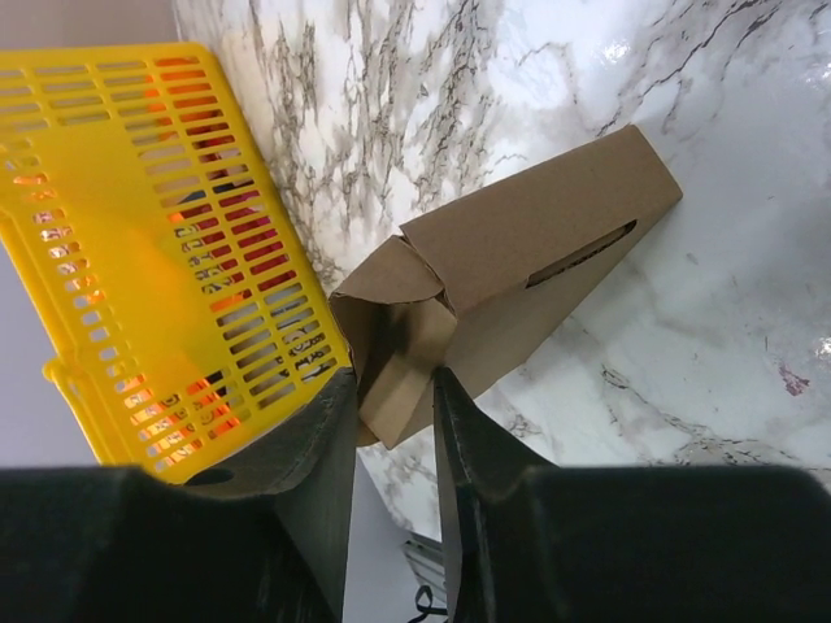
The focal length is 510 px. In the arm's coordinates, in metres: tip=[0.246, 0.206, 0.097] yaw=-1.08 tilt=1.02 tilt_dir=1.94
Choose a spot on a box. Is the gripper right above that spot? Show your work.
Box: at (483, 275)
Spot straight below the gripper: (475, 343)
Error right in the image ≈ 0.013 m
Error up in the image ≈ 0.041 m
Image right, in the arm's axes = (cos(yaw), sin(yaw)) = (cos(-1.08), sin(-1.08)) = (0.471, -0.882)
Image up, in the arm's axes = (-sin(yaw), cos(yaw)) = (0.882, 0.471)
Move = error right × image right + error up × image up = 0.013 × (0.471, -0.882) + 0.041 × (0.882, 0.471) = (0.042, 0.008) m
New position = tip + move = (0.246, 0.206) + (0.042, 0.008) = (0.288, 0.214) m
Length of the move = √(0.042² + 0.008²) = 0.043 m
Lined up (within 0.02 m)? 0.043 ≥ 0.02, so no
